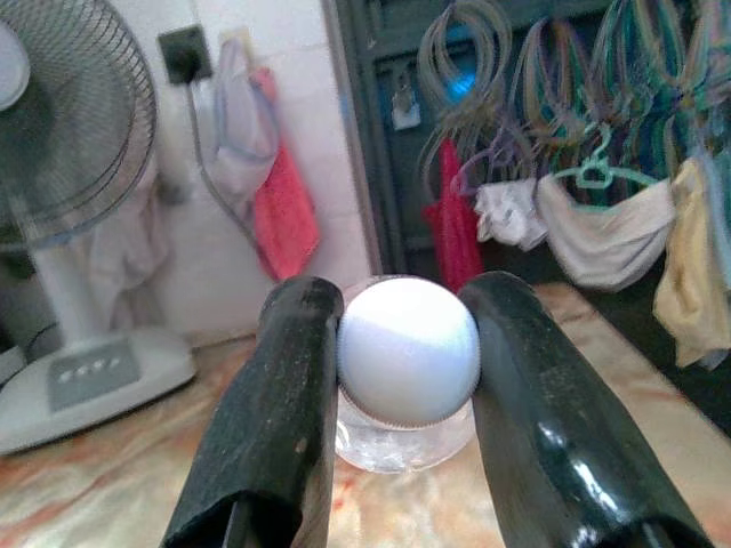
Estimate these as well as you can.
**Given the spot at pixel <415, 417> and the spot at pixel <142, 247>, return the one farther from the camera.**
The spot at pixel <142, 247>

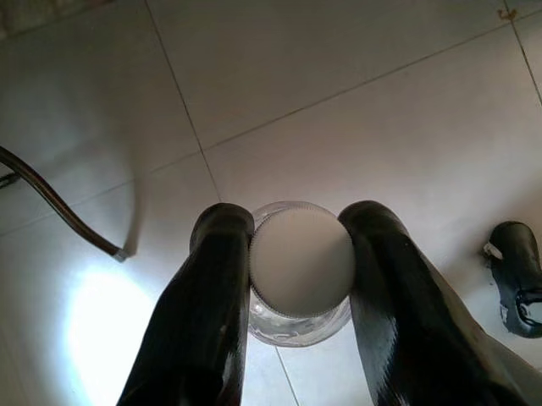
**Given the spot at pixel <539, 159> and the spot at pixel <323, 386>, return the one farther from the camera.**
The spot at pixel <323, 386>

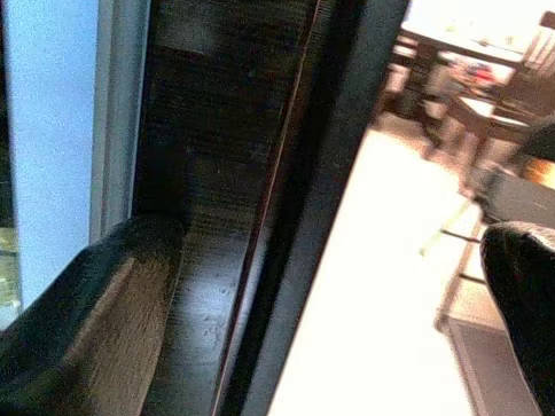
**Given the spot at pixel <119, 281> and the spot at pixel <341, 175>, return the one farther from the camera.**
The spot at pixel <341, 175>

